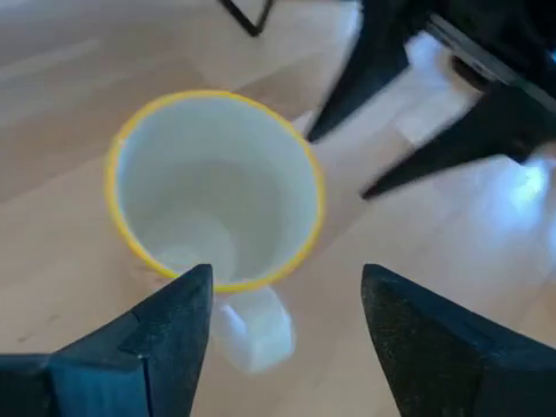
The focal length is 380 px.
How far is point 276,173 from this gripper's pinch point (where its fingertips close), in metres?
0.072

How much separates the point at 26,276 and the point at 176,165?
0.363 ft

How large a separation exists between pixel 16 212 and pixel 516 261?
0.375 metres

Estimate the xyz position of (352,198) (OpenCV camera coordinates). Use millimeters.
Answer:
(57, -8, 296)

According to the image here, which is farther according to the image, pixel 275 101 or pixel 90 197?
pixel 275 101

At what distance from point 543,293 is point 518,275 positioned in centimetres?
2.6

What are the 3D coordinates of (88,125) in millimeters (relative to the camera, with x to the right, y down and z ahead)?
(-128, -56, 244)

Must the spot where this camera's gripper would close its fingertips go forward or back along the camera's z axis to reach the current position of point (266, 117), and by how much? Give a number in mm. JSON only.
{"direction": "forward", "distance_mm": 51}

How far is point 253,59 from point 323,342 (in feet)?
0.766

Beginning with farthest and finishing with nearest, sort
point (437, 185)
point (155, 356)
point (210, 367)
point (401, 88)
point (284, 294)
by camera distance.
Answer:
point (401, 88)
point (437, 185)
point (284, 294)
point (210, 367)
point (155, 356)

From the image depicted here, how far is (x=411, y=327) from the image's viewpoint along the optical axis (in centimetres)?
8.1

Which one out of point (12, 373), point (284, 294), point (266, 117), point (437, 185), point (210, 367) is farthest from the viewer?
point (437, 185)

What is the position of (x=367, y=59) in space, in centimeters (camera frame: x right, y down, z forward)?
(4.4, -7.3, 18.9)

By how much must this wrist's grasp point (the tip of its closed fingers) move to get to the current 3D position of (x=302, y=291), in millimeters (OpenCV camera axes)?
(14, 34, 140)

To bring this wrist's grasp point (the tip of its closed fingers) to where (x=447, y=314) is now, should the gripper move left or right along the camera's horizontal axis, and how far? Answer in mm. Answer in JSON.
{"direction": "right", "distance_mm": 31}

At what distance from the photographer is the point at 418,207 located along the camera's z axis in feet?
1.035

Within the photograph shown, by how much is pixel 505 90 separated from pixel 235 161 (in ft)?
0.376

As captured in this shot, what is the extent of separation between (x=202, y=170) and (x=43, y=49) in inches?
7.07

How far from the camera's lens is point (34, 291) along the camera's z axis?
19.4 centimetres

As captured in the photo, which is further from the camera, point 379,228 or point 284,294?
point 379,228

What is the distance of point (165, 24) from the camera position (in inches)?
11.98

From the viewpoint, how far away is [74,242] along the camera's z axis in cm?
21.1

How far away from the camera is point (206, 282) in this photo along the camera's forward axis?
0.300 feet

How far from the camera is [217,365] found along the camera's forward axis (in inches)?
8.34

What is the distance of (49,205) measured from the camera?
0.214m

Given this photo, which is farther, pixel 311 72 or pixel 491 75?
pixel 311 72

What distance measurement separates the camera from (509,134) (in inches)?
6.19
